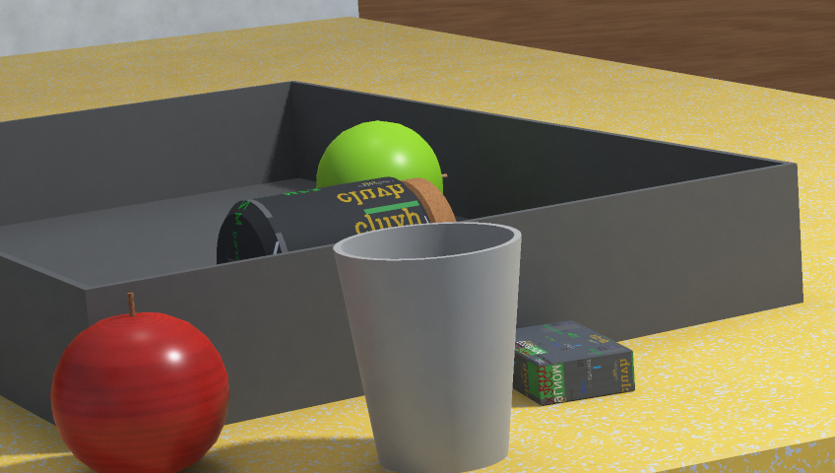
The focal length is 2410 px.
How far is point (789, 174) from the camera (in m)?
1.264
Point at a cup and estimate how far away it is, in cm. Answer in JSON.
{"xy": [434, 340], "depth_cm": 99.8}
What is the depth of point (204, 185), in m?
1.756
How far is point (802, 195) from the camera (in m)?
1.584
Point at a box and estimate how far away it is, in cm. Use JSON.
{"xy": [569, 364], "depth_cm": 111.3}
